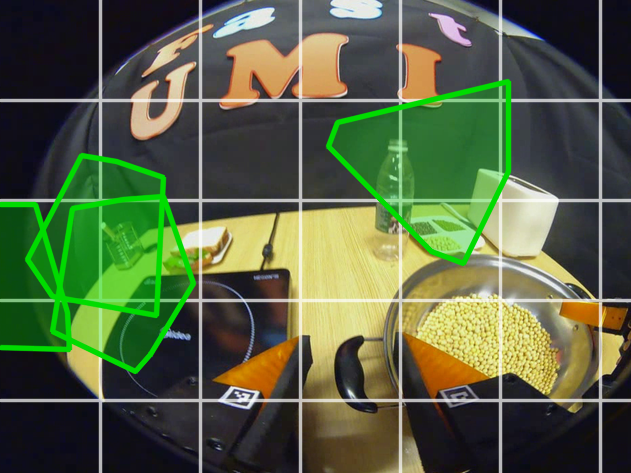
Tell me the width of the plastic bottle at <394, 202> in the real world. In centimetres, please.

6.1

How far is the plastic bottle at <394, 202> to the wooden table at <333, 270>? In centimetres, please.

16.5

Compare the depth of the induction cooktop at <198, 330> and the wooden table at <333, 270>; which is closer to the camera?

induction cooktop

